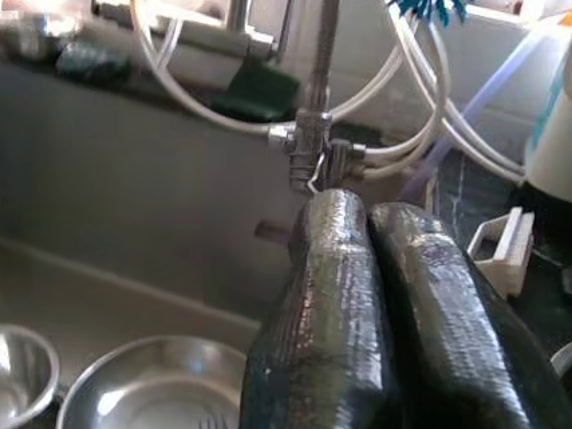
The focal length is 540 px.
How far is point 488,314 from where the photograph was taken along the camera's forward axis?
6.2cm

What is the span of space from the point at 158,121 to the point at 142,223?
12.1 centimetres

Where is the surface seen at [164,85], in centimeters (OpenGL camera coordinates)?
(-11.2, 11.9, -49.0)

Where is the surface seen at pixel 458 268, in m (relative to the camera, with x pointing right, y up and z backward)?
(0.022, -0.007, -0.069)

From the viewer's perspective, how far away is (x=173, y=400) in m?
0.490

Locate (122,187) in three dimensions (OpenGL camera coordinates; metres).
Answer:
(-0.174, 0.030, -0.574)

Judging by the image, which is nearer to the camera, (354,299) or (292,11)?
(354,299)

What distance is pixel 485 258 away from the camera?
0.327 m

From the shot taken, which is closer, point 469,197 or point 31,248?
point 469,197

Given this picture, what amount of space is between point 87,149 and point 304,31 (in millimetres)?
260

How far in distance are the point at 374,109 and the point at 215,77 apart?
0.160m

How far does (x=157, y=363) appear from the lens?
0.508 meters

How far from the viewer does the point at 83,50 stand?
1.723 ft

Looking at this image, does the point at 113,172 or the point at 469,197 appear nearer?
the point at 469,197

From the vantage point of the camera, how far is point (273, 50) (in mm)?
488

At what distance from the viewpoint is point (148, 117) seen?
530 mm

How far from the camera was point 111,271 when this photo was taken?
2.062 feet

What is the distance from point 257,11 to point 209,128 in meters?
0.118

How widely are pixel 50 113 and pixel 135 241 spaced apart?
164mm

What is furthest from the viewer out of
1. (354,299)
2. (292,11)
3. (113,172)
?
(113,172)

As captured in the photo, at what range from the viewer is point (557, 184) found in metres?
0.376

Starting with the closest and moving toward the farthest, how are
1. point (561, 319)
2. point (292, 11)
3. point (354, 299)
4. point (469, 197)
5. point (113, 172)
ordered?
point (354, 299) < point (561, 319) < point (469, 197) < point (292, 11) < point (113, 172)

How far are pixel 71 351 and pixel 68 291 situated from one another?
90 millimetres
